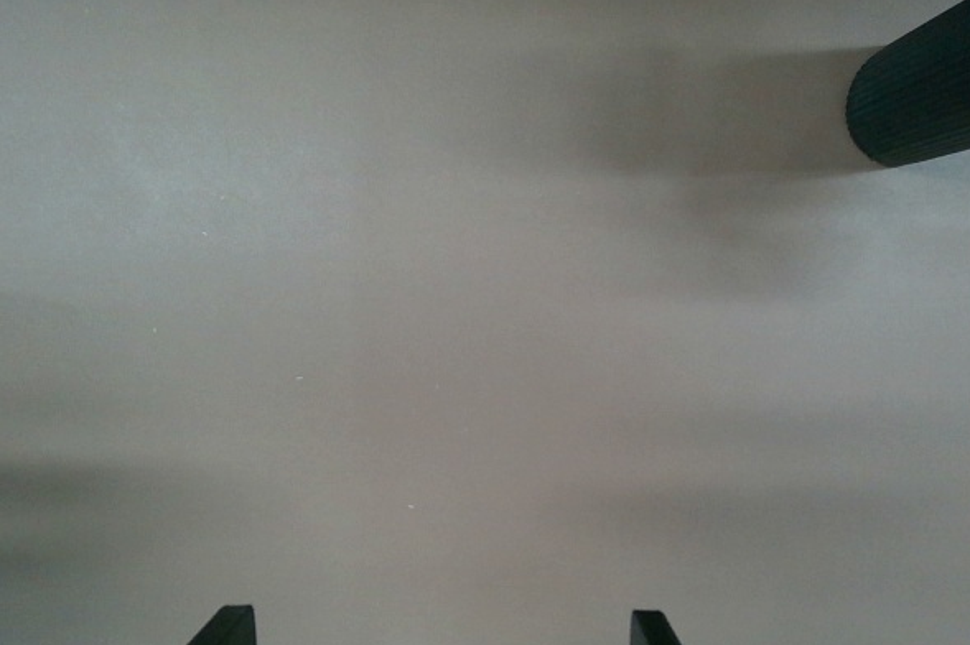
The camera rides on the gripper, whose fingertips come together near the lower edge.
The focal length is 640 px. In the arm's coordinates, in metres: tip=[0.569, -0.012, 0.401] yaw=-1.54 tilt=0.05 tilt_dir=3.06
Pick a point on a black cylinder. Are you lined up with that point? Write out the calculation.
Black cylinder: at (932, 96)
Spot straight below the gripper: (476, 388)
Gap right in the image ≈ 0.293 m
Gap up in the image ≈ 0.202 m
Image right, in the arm's axes = (cos(yaw), sin(yaw)) = (cos(-1.54), sin(-1.54)) = (0.031, -1.000)
Image up, in the arm's axes = (-sin(yaw), cos(yaw)) = (1.000, 0.031)
Move = gap right · image right + gap up · image up = 0.293 · (0.031, -1.000) + 0.202 · (1.000, 0.031) = (0.211, -0.287) m
New position = tip + move = (0.569, -0.012) + (0.211, -0.287) = (0.780, -0.299) m
Length of the move = √(0.211² + (-0.287)²) = 0.356 m
Lined up (within 0.02 m)? 0.356 ≥ 0.02, so no
